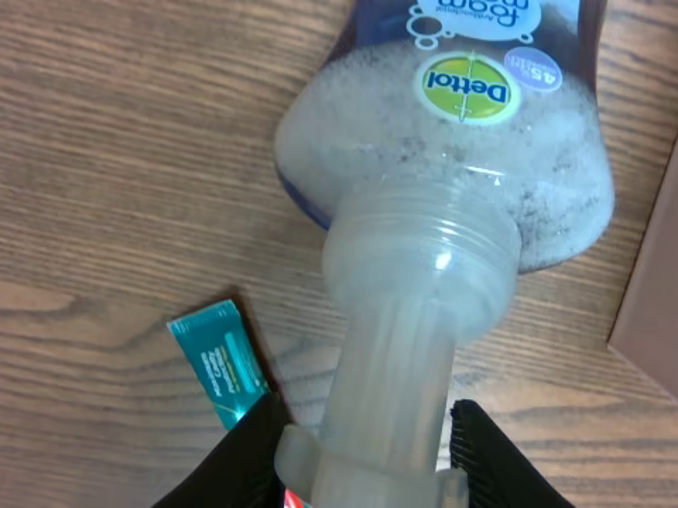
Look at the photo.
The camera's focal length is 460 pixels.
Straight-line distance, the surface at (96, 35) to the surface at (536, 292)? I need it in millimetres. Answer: ~209 millimeters
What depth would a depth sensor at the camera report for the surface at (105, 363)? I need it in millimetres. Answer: ~217 millimeters
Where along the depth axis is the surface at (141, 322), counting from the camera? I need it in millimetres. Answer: ~211 millimeters
